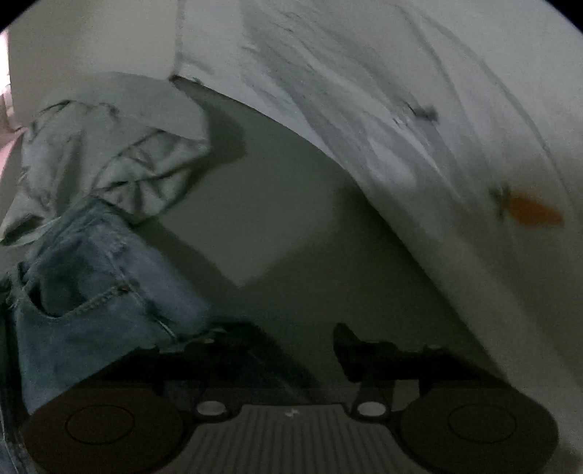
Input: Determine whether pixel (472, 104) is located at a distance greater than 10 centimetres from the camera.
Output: Yes
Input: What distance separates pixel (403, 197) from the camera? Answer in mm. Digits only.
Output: 291
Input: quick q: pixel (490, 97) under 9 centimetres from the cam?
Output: No
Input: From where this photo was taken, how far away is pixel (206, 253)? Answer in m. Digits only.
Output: 0.227
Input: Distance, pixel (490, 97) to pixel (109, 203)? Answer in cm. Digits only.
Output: 38.7
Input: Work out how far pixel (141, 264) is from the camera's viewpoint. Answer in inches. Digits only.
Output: 7.9
